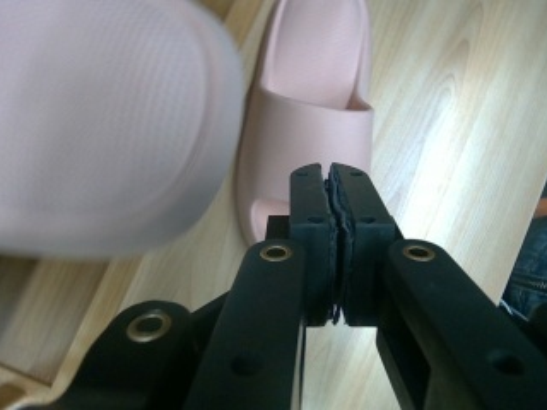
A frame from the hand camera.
Which object lies further away from the lens, the spot at pixel (320, 89) or the spot at pixel (462, 323)?
Answer: The spot at pixel (320, 89)
What is the depth value of the spot at pixel (88, 315) in millimetres? A rough figure will do.
Answer: ~312 mm
How much farther from the camera is the spot at pixel (238, 250) than the spot at pixel (305, 183) in millimetres? A rough figure will do.
Answer: ~197 mm
Depth to the spot at pixel (484, 57), please. (Unit: millimetres) A rough figure will do.
Answer: ~328 mm
Give me the depth of the spot at pixel (248, 142). (Unit: millimetres) A rough figure will do.
Answer: ~294 mm
How distant is the spot at pixel (484, 57) from the spot at pixel (248, 142) in millimetres? A rough figure will do.
Answer: ~234 mm
